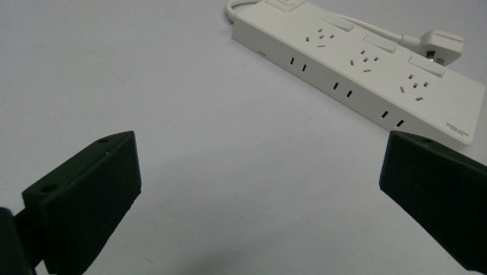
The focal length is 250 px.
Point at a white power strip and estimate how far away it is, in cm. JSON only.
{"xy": [419, 100], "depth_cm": 18.9}
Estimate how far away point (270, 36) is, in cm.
21.9
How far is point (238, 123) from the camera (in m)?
0.185
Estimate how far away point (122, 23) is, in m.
0.240
